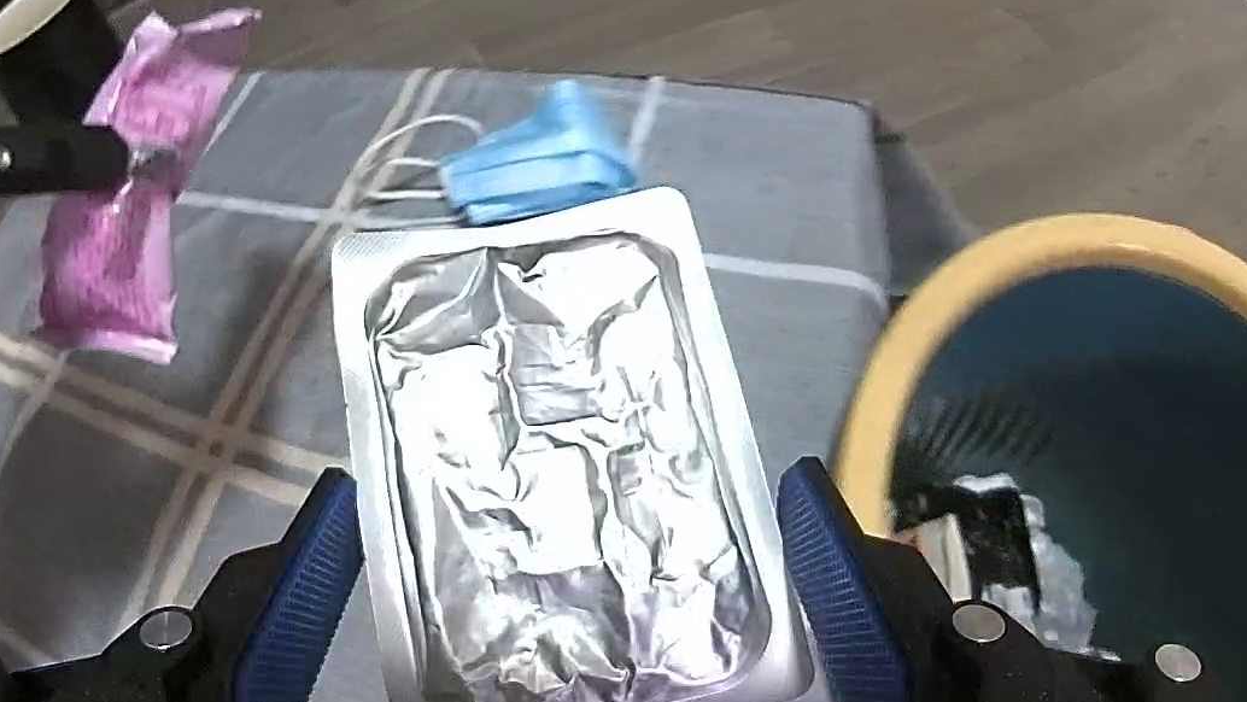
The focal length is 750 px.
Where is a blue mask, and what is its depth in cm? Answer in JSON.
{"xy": [551, 161], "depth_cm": 29.7}
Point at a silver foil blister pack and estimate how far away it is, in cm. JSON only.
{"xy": [572, 542], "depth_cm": 10.9}
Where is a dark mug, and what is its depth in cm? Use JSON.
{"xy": [48, 47], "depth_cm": 31.0}
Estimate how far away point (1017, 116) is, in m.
0.65
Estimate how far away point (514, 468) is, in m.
0.12
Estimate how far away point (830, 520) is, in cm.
9.5
